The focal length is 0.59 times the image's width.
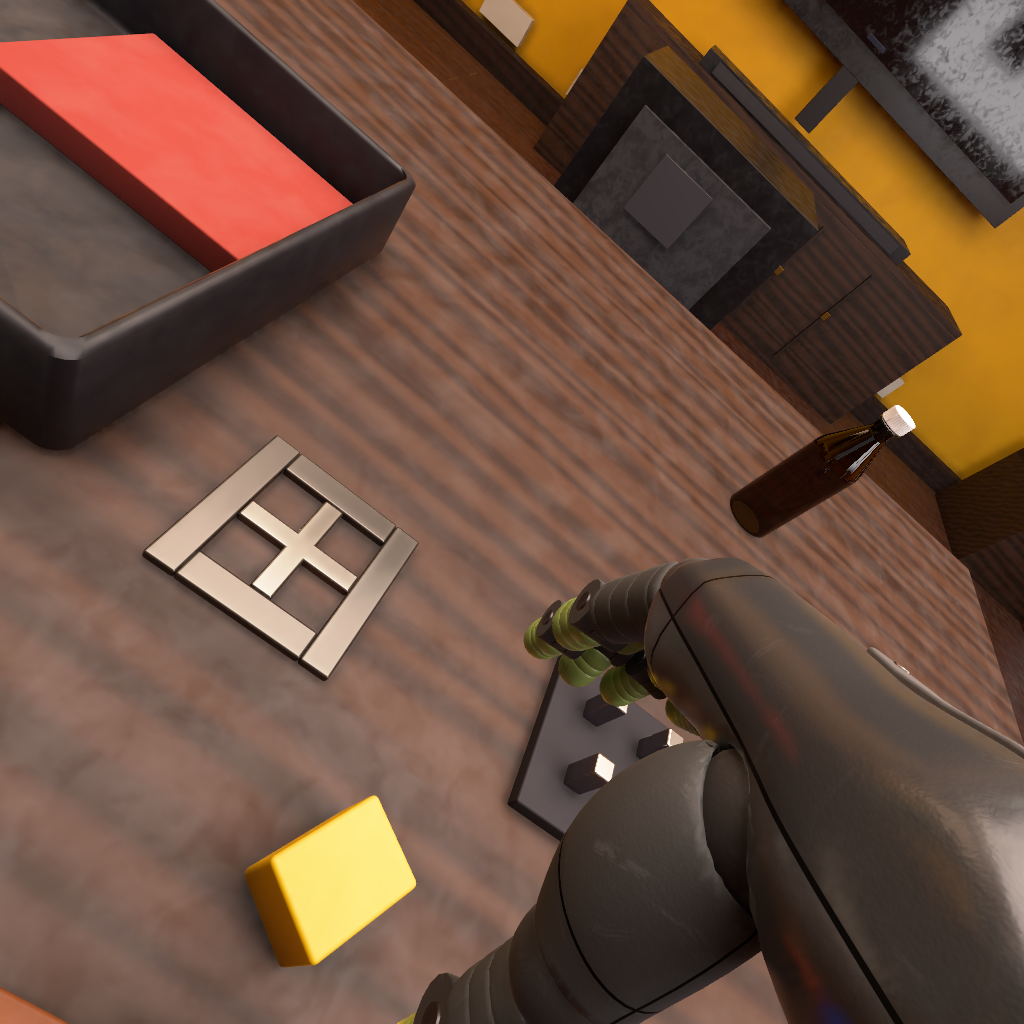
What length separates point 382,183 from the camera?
62.1 centimetres

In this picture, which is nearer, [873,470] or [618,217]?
[618,217]

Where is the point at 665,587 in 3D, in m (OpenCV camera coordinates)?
(0.033, 0.016, 0.135)

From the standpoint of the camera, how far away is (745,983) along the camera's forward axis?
1.492 feet

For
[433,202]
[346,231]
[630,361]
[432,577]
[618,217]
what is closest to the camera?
[432,577]

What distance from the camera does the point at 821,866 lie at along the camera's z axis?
69 mm

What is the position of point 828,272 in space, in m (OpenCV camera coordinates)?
(1.560, -1.180, 3.069)

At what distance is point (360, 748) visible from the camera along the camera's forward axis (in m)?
0.39

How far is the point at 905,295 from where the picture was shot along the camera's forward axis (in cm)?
302.2

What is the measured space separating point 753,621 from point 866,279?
355.6cm

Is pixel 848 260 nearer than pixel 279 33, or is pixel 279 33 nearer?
pixel 279 33

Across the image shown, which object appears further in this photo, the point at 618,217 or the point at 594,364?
the point at 618,217

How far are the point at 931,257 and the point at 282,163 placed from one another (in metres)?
3.82

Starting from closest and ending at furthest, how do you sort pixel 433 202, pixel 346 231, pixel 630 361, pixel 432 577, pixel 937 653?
pixel 432 577 → pixel 346 231 → pixel 433 202 → pixel 630 361 → pixel 937 653

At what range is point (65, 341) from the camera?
319 millimetres

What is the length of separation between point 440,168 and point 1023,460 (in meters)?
4.07

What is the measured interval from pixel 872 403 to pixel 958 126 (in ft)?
4.82

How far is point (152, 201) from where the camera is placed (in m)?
0.49

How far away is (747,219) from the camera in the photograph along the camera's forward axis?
1.97 meters

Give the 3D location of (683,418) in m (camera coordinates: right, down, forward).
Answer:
(0.242, -0.132, 0.877)

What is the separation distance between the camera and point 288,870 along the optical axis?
289 mm

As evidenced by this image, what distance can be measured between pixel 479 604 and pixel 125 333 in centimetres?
29.8

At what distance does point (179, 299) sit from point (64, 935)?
329 millimetres
